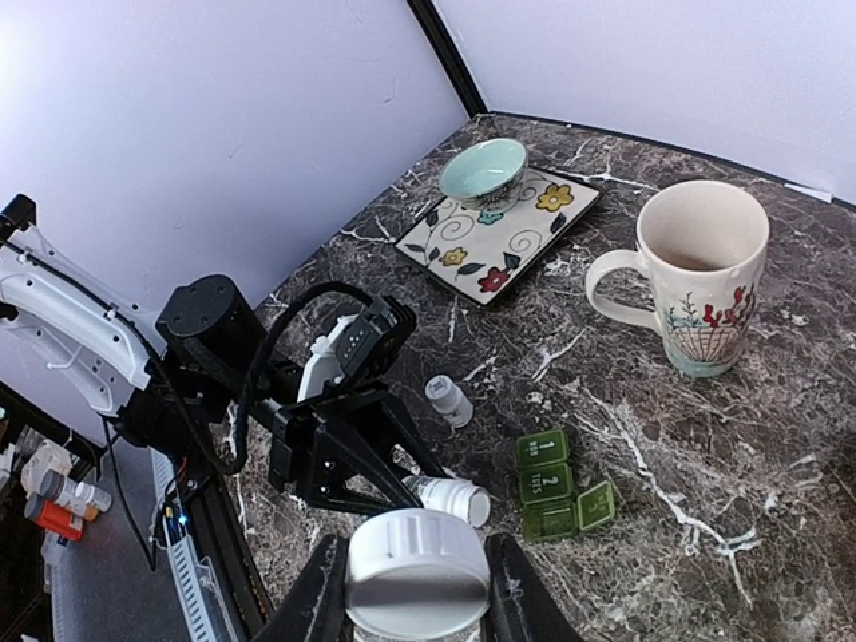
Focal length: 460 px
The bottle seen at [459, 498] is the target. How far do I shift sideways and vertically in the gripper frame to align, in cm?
right 2.5 centimeters, down 11.3 centimeters
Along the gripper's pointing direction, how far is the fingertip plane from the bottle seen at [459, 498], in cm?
around 12.1 centimeters
